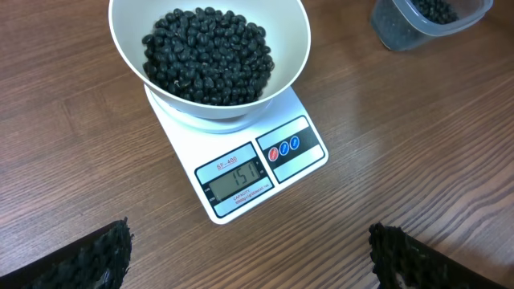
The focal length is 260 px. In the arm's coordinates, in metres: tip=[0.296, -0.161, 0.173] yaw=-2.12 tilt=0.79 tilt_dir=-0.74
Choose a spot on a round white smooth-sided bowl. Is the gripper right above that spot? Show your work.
Round white smooth-sided bowl: at (293, 40)
Going straight down, the gripper lands at: (222, 231)
Gap right in the picture ≈ 0.054 m
Gap up in the picture ≈ 0.178 m
Picture right, in the arm's axes = (cos(yaw), sin(yaw)) = (cos(-2.12), sin(-2.12)) = (-0.522, -0.853)
Picture up, in the arm's axes = (-sin(yaw), cos(yaw)) = (0.853, -0.522)
Move = gap right × picture right + gap up × picture up = 0.054 × (-0.522, -0.853) + 0.178 × (0.853, -0.522) = (0.124, -0.139) m
Target = tip + move = (0.296, -0.161) + (0.124, -0.139) = (0.420, -0.300) m
Distance to move = √(0.124² + (-0.139)²) = 0.186 m
Lined up (within 0.02 m)? 0.186 ≥ 0.02, so no
